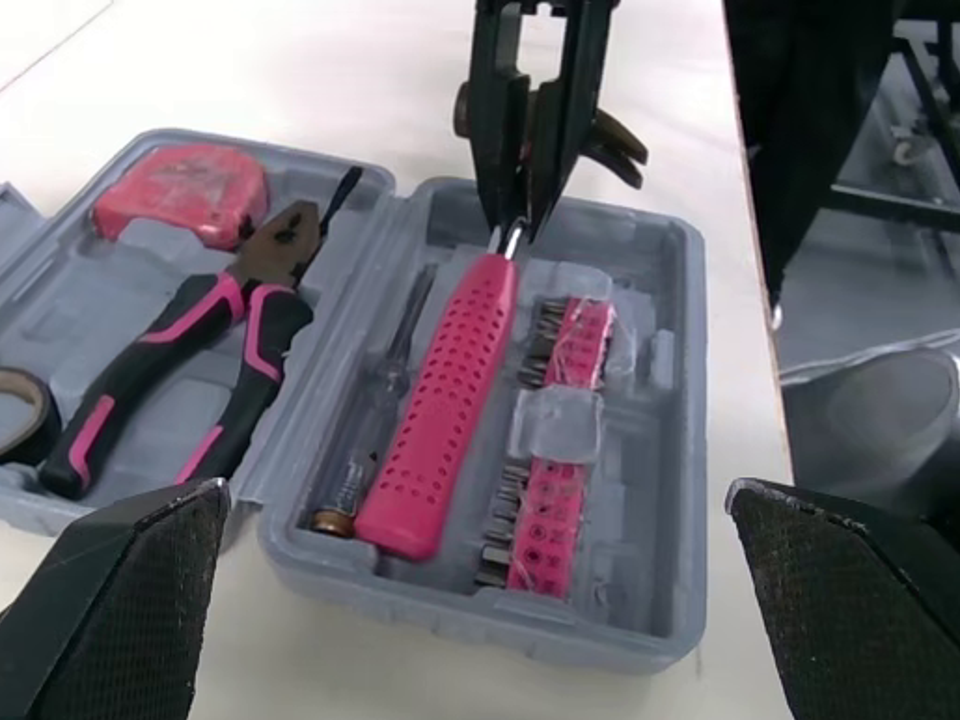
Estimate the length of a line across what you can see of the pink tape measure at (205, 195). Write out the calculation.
Actual span ~ 6.3 cm
Endpoints: (111, 186), (268, 202)
Span in the image = sqrt((268 - 111)**2 + (202 - 186)**2) = 158 px
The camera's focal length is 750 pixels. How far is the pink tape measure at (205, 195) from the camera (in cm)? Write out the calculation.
Depth = focal length * actual span / span in the image = 750 * 6.3 / 158 = 29.9 cm
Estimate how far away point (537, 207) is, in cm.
25.0
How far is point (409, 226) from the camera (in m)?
0.293
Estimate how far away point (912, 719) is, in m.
0.067
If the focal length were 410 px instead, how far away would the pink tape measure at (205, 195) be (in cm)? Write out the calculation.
Depth = focal length * actual span / span in the image = 410 * 6.3 / 158 = 16.3 cm
